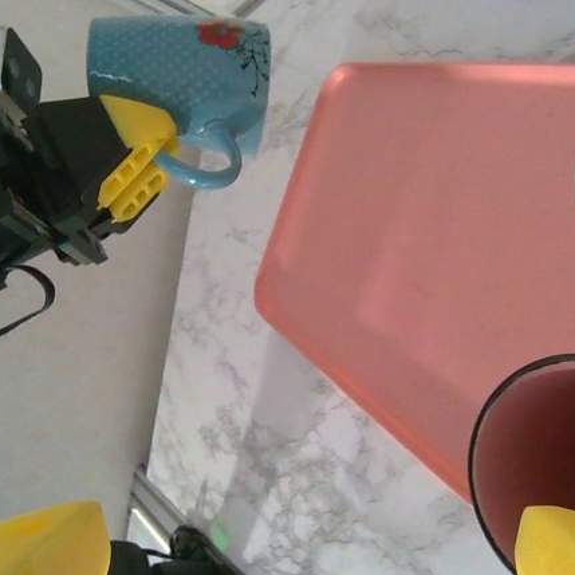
### If a plan requires the blue mug @ (178, 67) to be right of the gripper in the camera view, is that requirement met?
No

### Which side edge of the frame is the blue mug @ (178, 67) closest to: right or left?
Left

